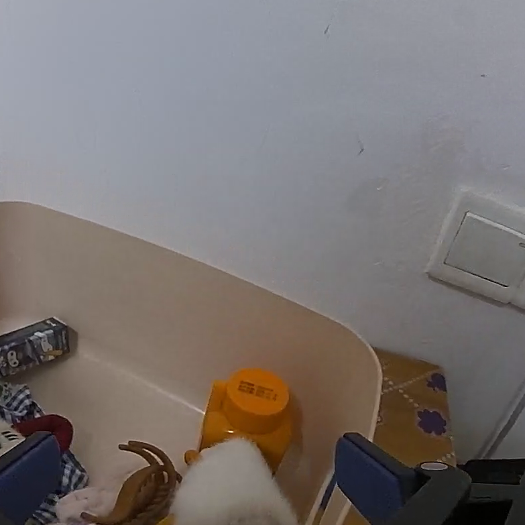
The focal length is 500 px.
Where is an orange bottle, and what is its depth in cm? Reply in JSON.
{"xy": [251, 414], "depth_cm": 26.1}
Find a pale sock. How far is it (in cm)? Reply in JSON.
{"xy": [84, 524], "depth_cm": 22.5}
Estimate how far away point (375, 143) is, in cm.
35.2
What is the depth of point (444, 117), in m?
0.326
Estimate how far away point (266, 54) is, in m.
0.335
